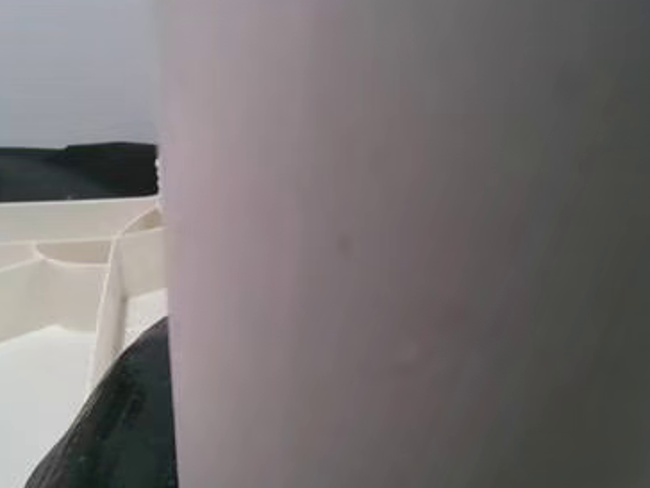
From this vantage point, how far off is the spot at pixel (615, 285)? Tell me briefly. Looking through the camera, the spot at pixel (615, 285) is about 0.048 metres away.
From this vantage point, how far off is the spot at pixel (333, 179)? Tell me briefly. Looking through the camera, the spot at pixel (333, 179) is about 0.047 metres away.
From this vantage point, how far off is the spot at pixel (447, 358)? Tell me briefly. Looking through the camera, the spot at pixel (447, 358) is about 0.050 metres away.
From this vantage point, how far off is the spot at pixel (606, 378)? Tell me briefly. Looking through the camera, the spot at pixel (606, 378) is about 0.051 metres away.
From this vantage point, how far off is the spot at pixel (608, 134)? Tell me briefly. Looking through the camera, the spot at pixel (608, 134) is about 0.044 metres away.
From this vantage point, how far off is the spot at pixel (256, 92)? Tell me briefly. Looking through the camera, the spot at pixel (256, 92) is about 0.047 metres away.
